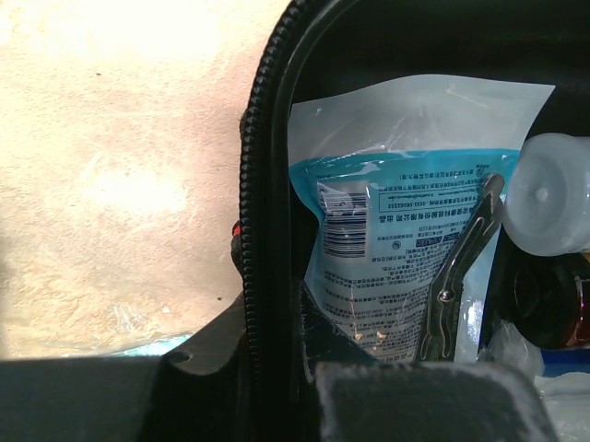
* **measured depth of the blue-white pouch at (396, 240):** 14 cm
* **the white bottle cap at (551, 207) observed depth:** 14 cm
* **the spot at pixel (63, 334) distance from lens:** 16 cm
* **straight-line distance the blue-white pouch at (396, 240) to the white bottle cap at (551, 207):** 6 cm
